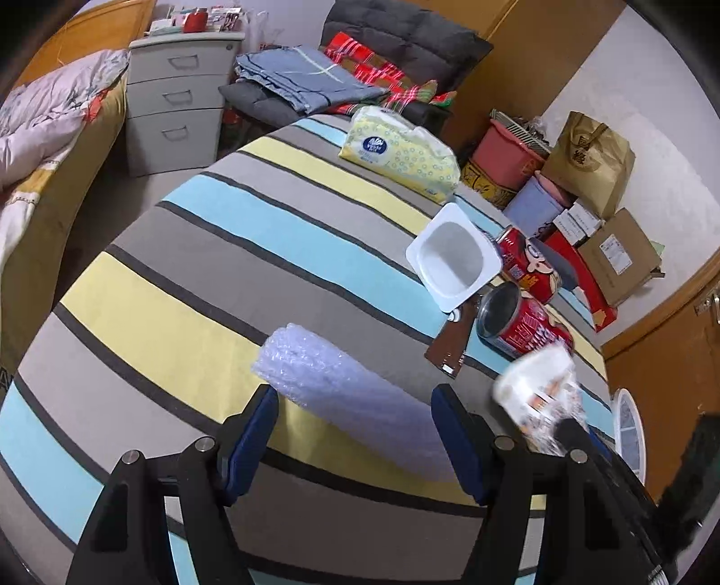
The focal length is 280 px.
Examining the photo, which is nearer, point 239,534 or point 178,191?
point 239,534

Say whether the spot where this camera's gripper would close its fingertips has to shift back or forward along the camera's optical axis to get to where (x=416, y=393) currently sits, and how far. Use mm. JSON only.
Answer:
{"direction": "forward", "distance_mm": 23}

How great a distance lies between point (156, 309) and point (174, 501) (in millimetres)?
94

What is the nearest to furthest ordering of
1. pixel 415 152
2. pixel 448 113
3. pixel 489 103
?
pixel 415 152 < pixel 448 113 < pixel 489 103

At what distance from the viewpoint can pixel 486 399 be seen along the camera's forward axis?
174 mm

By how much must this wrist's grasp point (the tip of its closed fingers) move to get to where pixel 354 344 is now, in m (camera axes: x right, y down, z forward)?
(-0.001, -0.019, 0.024)

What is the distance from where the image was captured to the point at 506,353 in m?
0.191

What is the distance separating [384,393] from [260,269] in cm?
9.8

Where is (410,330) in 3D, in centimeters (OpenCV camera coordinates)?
(3.4, 1.0, 17.7)

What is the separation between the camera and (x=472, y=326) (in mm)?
206

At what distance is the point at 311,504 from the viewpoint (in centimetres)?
10.2

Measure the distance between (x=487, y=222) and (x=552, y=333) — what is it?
214 mm

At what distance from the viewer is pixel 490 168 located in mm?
832

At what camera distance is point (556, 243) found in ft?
2.550

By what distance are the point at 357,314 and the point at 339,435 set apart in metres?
0.072

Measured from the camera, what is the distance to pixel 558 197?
0.725 meters

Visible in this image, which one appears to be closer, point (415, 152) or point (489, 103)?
point (415, 152)

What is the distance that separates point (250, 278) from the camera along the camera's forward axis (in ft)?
0.488

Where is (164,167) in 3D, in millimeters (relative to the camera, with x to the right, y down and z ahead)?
(-744, -574, 761)

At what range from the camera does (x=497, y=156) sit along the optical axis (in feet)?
2.578

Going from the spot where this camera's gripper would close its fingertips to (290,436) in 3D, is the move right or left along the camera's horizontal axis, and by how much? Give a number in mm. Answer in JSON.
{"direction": "left", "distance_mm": 30}

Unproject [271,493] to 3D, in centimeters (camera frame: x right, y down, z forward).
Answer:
(-3.7, 7.7, 9.8)

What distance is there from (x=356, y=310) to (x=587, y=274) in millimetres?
964

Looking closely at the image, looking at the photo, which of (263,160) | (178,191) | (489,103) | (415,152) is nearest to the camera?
(178,191)

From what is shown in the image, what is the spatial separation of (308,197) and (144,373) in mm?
172

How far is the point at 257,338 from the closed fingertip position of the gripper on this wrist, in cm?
5.5

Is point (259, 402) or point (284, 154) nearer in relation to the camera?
point (259, 402)
